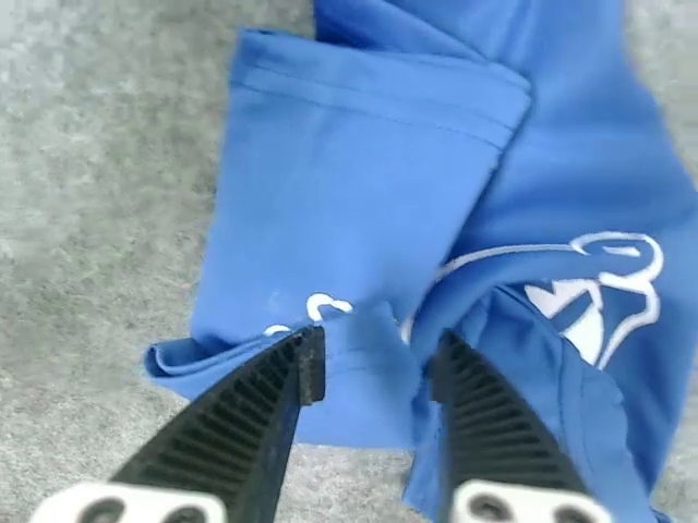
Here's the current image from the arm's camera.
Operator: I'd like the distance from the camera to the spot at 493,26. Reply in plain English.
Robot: From the lens, the spot at 493,26 is about 15.8 centimeters away.
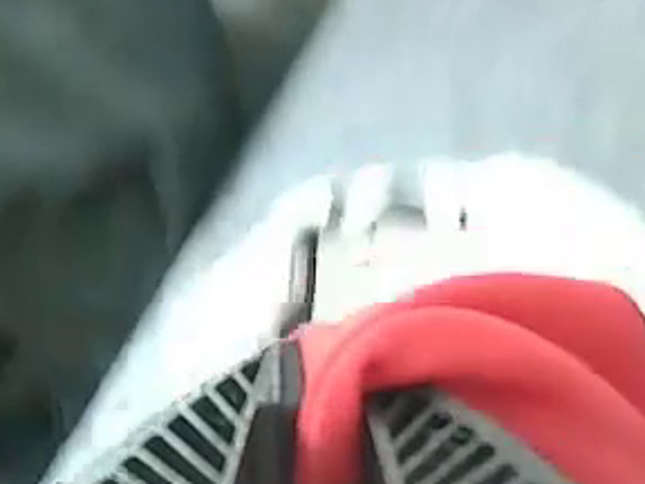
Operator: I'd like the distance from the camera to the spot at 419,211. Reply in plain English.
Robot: From the lens, the spot at 419,211 is about 34.8 centimeters away.
